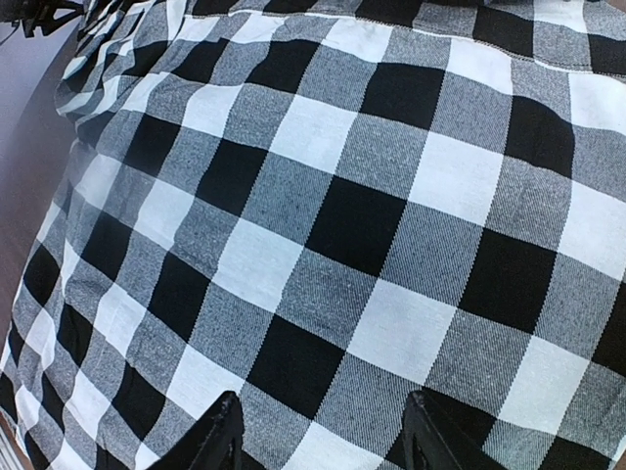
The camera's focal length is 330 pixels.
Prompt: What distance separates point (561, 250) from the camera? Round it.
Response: about 13 cm

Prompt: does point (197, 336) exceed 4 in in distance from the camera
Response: yes

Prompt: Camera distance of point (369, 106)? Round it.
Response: about 17 cm

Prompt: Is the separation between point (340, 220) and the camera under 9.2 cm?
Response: no

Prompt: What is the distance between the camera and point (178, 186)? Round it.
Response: about 20 cm

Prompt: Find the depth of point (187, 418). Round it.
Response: about 16 cm

